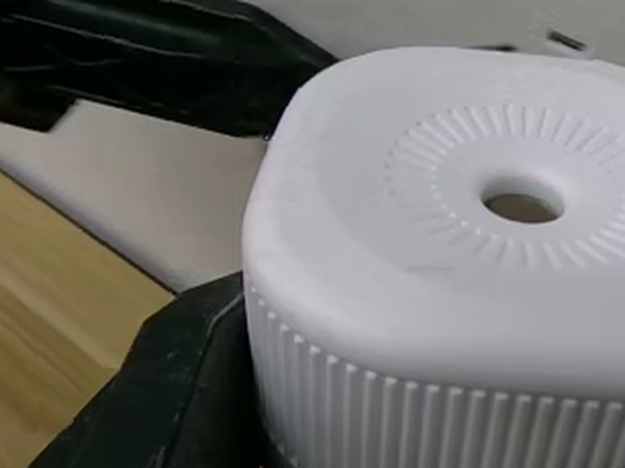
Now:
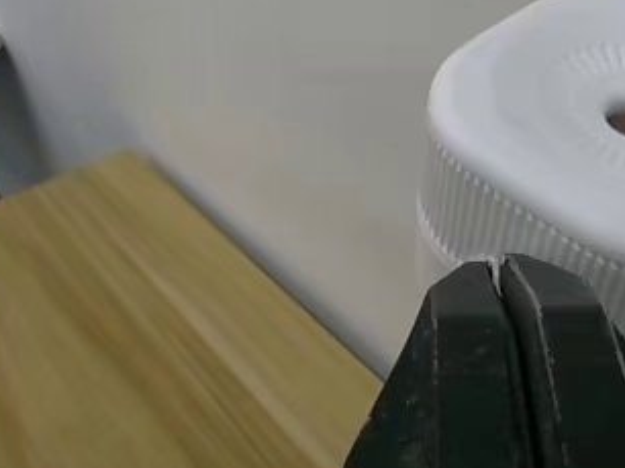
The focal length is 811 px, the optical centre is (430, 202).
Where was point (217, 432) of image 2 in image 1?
[51, 389]
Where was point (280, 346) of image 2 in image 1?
[106, 298]
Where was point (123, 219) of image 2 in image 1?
out of view
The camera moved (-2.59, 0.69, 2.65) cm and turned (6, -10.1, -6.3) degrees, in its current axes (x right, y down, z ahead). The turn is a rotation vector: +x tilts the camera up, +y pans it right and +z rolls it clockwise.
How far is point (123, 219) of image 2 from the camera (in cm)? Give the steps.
In image 1: out of view, so can't triangulate
Depth by eye ≈ 55.2 cm
